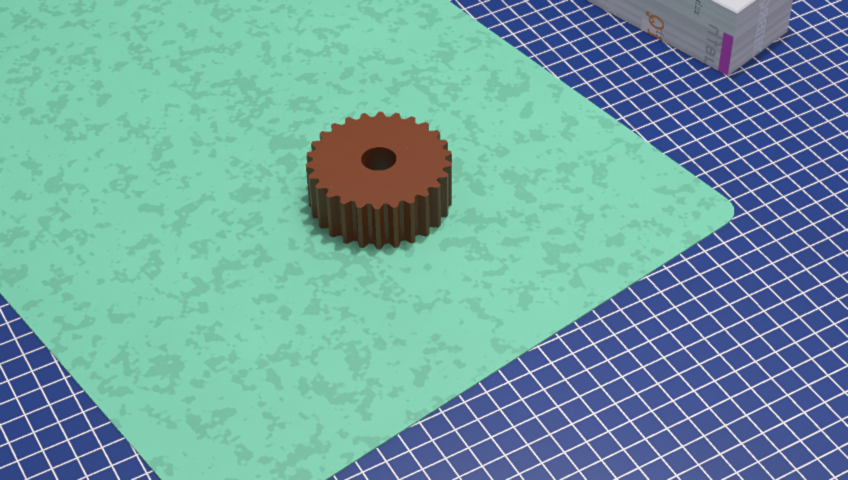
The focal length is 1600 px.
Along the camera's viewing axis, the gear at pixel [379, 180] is 66 cm out.
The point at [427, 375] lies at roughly 61 cm from the camera.
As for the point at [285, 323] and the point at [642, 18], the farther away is the point at [642, 18].
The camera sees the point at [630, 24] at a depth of 77 cm.
